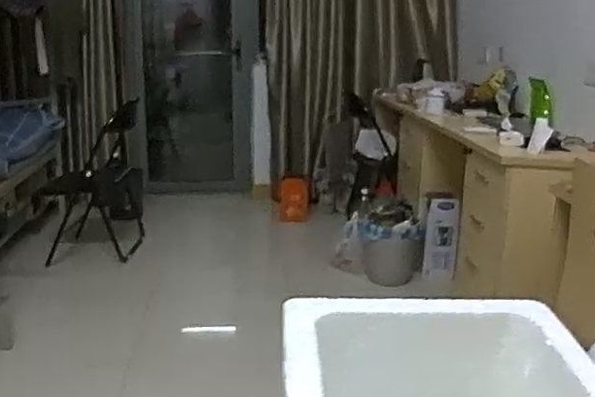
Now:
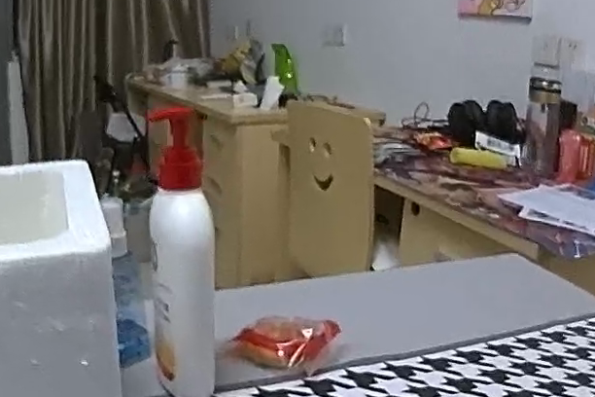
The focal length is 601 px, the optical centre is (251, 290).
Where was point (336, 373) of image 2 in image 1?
out of view
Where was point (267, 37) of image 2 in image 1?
[524, 68]
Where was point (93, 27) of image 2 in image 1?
[341, 38]
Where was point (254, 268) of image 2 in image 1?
hidden
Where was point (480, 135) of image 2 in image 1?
out of view
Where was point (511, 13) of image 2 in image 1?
out of view
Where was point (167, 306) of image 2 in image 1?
out of view
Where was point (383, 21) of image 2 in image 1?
out of view
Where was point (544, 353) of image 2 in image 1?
out of view
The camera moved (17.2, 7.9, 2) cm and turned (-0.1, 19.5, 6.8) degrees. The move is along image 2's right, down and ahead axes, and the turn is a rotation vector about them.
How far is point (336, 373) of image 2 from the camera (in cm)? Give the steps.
Match in image 1: out of view, so can't triangulate
Depth ≈ 45.5 cm
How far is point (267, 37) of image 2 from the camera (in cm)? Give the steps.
Match in image 1: (524, 68)
Lens distortion: too large to triangulate
Depth ≈ 282.7 cm
